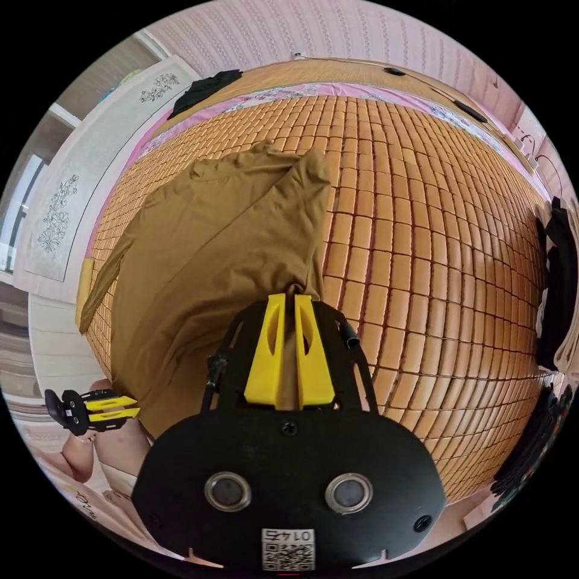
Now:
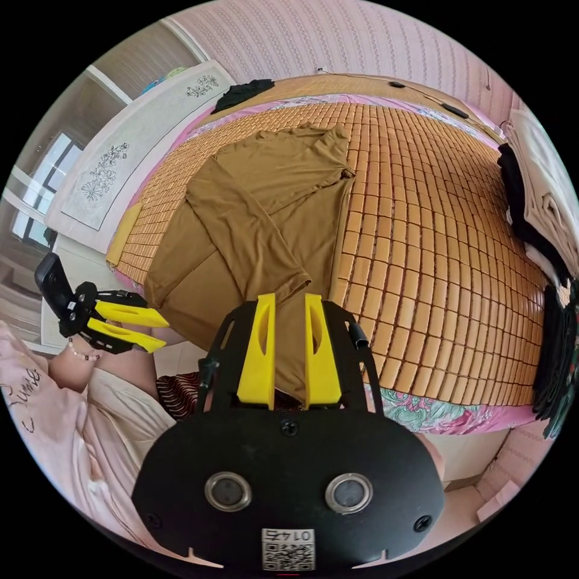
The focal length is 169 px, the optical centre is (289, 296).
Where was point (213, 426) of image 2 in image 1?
on the gripper
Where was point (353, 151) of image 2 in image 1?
[344, 218]
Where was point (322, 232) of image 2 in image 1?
hidden
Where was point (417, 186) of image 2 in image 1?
[447, 318]
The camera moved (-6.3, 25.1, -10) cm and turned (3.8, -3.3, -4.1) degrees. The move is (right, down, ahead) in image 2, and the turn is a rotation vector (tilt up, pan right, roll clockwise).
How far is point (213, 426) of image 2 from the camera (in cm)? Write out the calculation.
Same point in image 1: it moves with the camera, so can't triangulate
Depth ≈ 4.2 cm
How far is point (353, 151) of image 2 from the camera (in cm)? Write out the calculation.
Same point in image 1: (344, 218)
Lens distortion: too large to triangulate
Depth ≈ 28.4 cm
